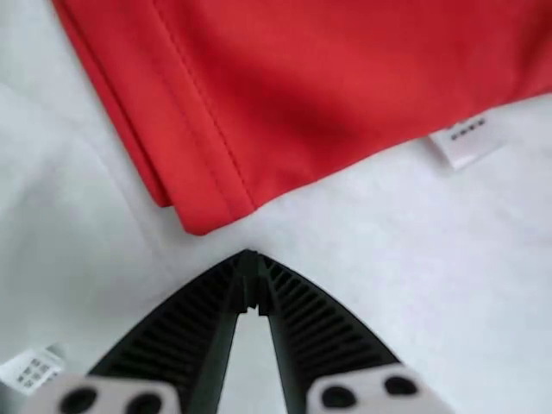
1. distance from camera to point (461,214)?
around 0.119 metres
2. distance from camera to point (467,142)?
around 0.111 metres
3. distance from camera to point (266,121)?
around 0.108 metres
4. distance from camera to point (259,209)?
around 0.119 metres
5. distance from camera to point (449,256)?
around 0.123 metres
